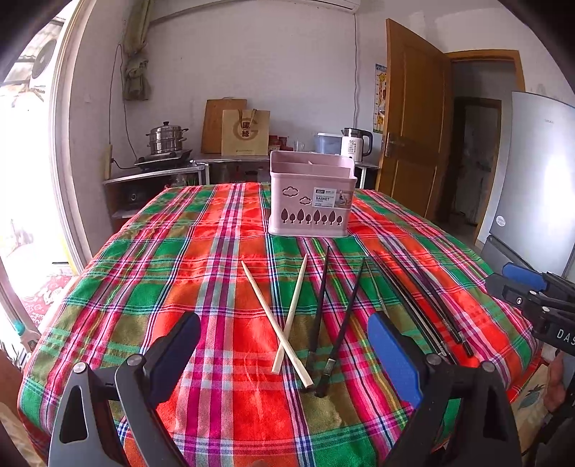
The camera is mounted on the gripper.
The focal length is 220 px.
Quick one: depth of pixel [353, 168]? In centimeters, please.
36.9
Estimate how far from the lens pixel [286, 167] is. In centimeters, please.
37.8
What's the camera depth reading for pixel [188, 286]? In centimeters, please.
25.4
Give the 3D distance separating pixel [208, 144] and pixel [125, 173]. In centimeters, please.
66.1
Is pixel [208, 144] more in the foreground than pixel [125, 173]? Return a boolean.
False
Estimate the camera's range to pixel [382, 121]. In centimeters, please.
159.7
